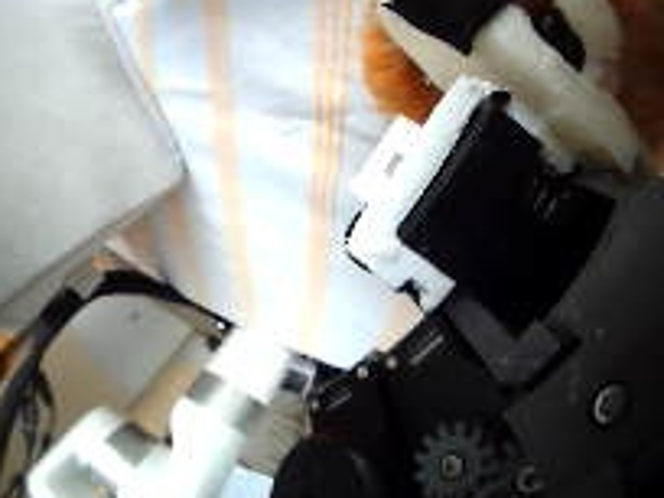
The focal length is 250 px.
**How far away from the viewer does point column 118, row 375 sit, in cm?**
Approximately 233.6 centimetres.

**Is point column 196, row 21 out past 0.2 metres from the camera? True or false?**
False.

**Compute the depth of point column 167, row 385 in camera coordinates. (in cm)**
It's roughly 250.7 centimetres from the lens.

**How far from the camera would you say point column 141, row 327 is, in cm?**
The depth is 283.7 centimetres.

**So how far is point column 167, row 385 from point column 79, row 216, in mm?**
~3506 millimetres

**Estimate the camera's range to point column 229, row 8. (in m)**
The camera is 0.074 metres from point column 229, row 8.

